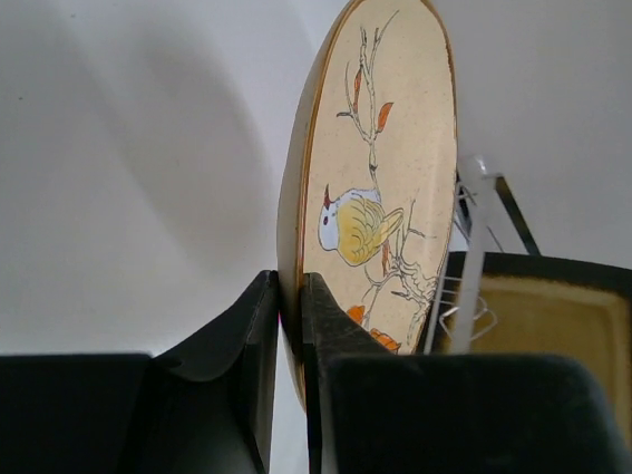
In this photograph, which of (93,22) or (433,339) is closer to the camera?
(93,22)

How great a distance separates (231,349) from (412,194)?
154mm

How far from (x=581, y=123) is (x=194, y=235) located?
46.7 cm

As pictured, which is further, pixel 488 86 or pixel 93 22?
pixel 488 86

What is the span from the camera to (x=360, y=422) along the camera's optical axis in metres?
0.031

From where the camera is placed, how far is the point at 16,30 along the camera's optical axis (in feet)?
0.665

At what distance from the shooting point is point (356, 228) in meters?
0.185

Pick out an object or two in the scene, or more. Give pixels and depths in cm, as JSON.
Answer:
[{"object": "tan bird-drawing plate", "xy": [381, 170], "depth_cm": 19.4}]

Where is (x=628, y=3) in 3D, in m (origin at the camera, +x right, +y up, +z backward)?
(0.303, 0.226, -0.423)

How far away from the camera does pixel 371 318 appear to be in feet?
0.659

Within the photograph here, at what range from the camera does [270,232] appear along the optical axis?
0.318m

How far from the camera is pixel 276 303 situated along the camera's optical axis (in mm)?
123

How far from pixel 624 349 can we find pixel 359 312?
0.306m

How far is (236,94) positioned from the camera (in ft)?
1.004

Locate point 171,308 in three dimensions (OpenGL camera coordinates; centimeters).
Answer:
(-8.5, -4.2, -25.5)

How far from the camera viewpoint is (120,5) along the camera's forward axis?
245 millimetres

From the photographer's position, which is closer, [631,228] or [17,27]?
[17,27]

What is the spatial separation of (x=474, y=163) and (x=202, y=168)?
43.7 centimetres
